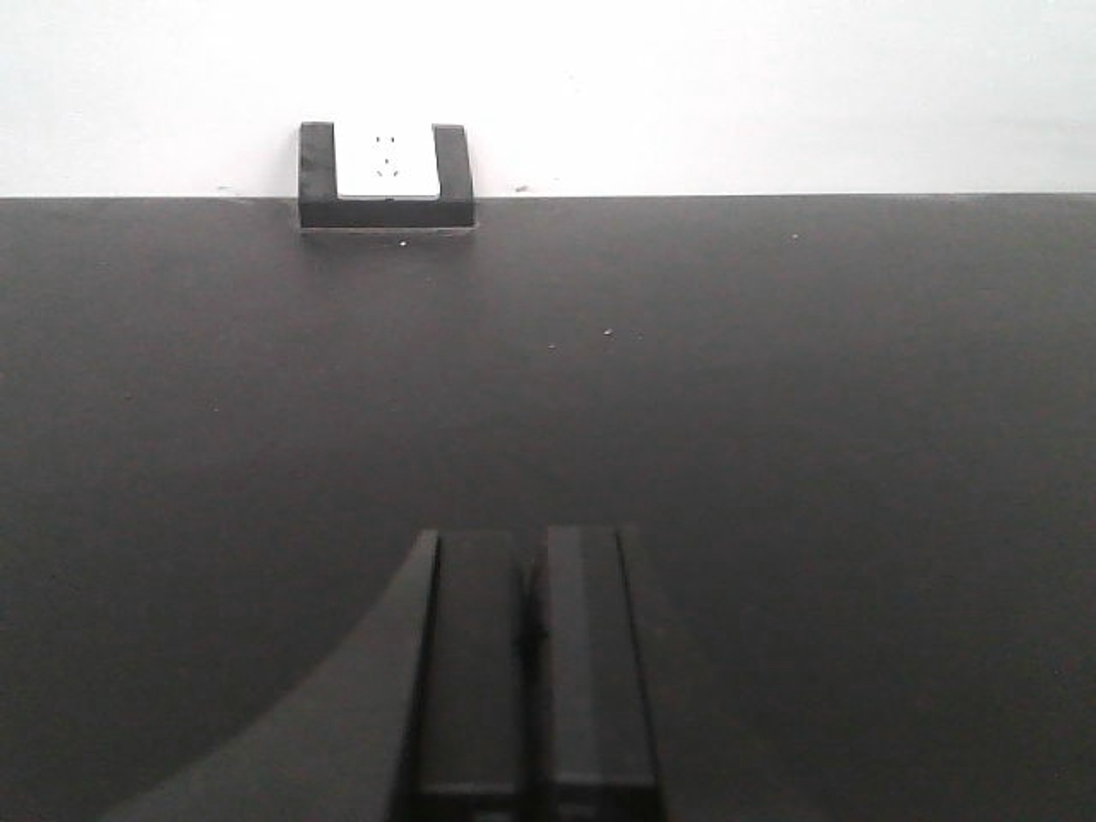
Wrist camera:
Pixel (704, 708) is 17.0 cm above the table.
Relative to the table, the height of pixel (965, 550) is 0.0 cm.
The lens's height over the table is 23.7 cm.
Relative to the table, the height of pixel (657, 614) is 16.7 cm.
